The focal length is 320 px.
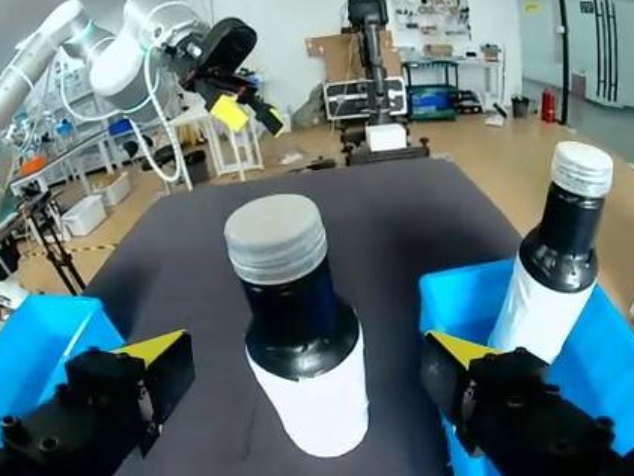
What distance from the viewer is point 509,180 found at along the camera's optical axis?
6.739 ft

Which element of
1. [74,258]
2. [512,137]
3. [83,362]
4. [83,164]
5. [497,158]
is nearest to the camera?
[83,362]

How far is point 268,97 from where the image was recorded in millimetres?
3912

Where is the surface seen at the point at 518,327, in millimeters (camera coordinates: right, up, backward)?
(141, -65, -185)

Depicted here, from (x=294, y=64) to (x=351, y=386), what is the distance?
4.238 m

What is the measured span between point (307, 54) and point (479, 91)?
95.18 inches

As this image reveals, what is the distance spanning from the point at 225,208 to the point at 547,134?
3.634m

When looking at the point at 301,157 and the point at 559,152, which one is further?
the point at 301,157

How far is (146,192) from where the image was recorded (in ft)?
9.371

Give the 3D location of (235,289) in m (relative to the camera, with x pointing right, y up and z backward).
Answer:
(-0.103, -0.066, -0.393)

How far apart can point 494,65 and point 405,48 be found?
1.291 metres

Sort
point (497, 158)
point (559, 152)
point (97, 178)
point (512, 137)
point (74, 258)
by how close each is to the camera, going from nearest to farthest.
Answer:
point (559, 152)
point (74, 258)
point (497, 158)
point (512, 137)
point (97, 178)

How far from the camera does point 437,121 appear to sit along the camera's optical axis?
135.67 inches

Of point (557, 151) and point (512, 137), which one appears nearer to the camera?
point (557, 151)

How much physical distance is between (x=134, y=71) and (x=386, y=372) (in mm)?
538

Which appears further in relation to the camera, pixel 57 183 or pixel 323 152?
pixel 57 183

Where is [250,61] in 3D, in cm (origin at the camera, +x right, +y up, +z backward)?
(-87.7, 231.2, -365.4)

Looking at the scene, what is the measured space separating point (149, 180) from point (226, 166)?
1.017 meters

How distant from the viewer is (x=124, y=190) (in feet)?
9.384

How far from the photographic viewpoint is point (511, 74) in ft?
11.629

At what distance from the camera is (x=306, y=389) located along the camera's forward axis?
14.2 centimetres

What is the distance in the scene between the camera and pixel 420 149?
2.343 m

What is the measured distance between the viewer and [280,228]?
0.118 meters
